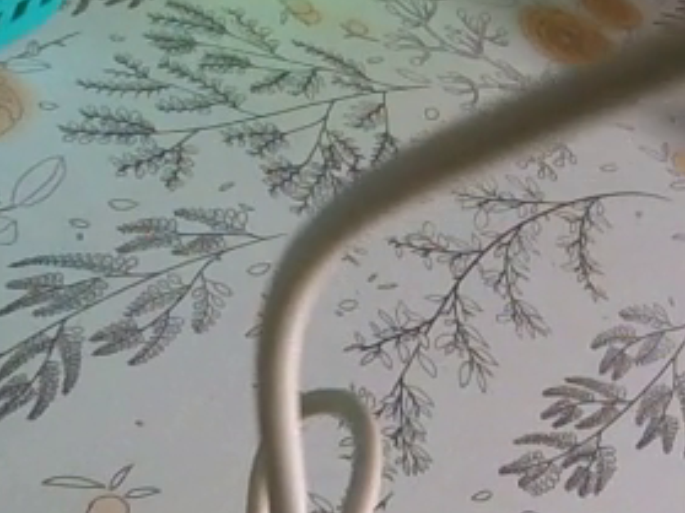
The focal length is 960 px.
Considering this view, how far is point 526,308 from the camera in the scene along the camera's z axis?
0.854 ft

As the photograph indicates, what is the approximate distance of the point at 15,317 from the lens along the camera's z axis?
0.656ft

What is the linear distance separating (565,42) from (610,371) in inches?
5.92

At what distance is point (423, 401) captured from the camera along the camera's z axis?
0.23 meters

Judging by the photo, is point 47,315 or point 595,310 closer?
point 47,315

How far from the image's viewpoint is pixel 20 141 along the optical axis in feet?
0.76

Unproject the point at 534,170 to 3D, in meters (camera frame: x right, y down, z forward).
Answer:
(0.058, -0.026, 0.302)

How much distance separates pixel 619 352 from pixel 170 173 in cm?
12.8

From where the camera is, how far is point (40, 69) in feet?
0.82

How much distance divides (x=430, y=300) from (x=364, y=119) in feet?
0.22

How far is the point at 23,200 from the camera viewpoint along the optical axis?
221 mm

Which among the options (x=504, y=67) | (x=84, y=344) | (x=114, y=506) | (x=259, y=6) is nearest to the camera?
(x=114, y=506)

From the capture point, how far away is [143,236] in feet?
0.75

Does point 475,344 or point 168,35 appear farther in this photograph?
point 168,35

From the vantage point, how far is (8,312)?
20.0 cm

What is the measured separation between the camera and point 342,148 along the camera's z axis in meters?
0.28

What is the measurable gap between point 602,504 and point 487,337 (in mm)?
49

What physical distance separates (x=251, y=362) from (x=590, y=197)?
0.14 m

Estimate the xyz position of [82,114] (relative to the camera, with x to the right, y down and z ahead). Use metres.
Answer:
(-0.068, -0.037, 0.246)

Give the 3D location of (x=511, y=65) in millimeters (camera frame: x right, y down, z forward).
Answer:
(57, -65, 337)

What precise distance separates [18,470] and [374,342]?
0.09m

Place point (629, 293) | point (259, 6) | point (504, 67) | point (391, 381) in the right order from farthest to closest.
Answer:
point (504, 67) → point (259, 6) → point (629, 293) → point (391, 381)

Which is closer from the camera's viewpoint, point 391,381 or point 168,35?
point 391,381
